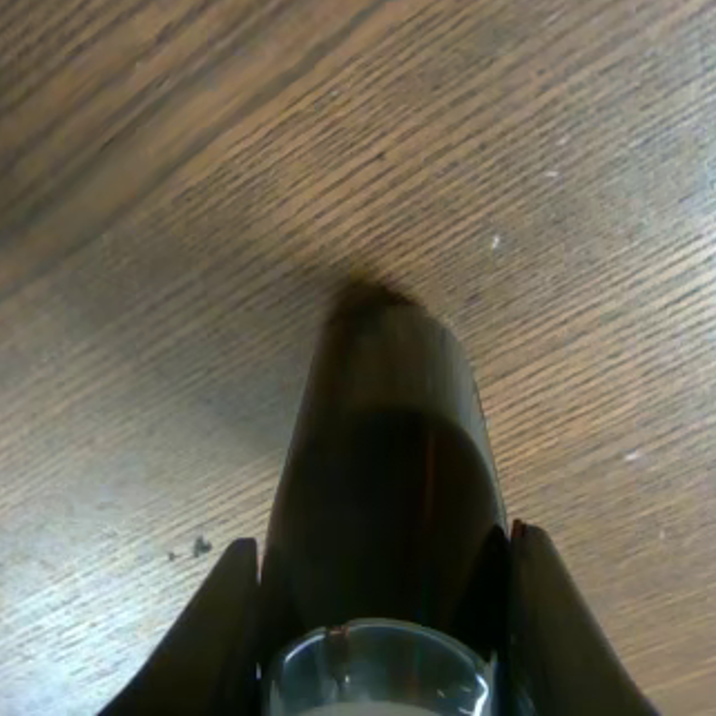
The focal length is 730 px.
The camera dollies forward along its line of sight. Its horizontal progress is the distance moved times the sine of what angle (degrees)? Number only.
29
